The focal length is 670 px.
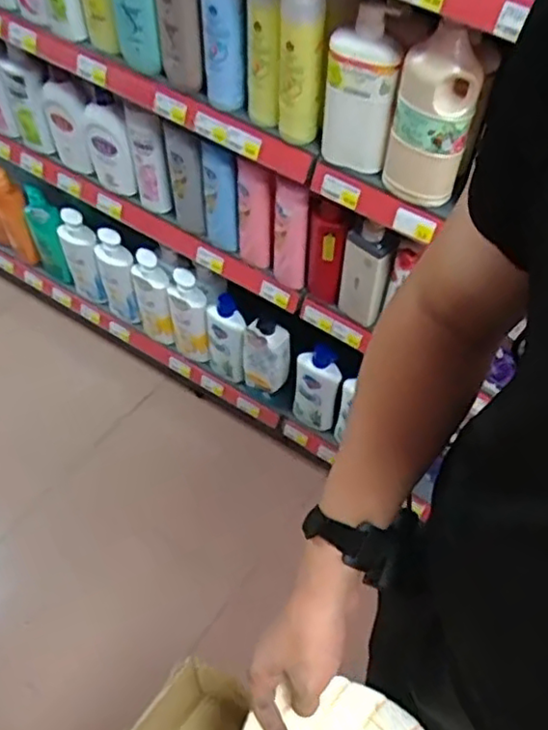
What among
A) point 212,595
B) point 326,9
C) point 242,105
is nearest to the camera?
point 326,9

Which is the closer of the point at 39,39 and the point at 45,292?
the point at 39,39

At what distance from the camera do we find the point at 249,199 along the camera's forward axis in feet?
3.794

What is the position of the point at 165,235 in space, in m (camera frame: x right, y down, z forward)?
(-0.220, -0.263, 1.403)

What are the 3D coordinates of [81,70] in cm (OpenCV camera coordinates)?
(-31.0, -47.5, 114.3)

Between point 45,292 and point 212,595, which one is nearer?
point 212,595

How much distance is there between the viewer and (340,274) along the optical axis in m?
1.146

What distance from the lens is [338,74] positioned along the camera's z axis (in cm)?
88.7

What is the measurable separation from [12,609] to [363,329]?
975mm

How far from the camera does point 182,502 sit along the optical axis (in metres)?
1.596

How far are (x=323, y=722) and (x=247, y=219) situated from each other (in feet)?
2.834

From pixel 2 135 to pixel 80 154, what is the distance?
0.258 m

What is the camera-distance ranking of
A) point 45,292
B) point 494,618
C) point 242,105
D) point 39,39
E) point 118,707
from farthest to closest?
1. point 45,292
2. point 118,707
3. point 39,39
4. point 242,105
5. point 494,618

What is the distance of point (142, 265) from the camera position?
1447 mm

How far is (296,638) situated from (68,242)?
1.215 metres

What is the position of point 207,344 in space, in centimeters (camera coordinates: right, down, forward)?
(-14.8, -4.5, 153.0)

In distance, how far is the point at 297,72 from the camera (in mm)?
923

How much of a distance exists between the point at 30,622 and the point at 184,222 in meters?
0.912

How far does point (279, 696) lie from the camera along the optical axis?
0.551 meters

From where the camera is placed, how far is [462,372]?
48.1 cm

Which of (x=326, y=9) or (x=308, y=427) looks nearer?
(x=326, y=9)

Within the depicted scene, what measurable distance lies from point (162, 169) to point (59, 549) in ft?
2.862

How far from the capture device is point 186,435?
1649mm
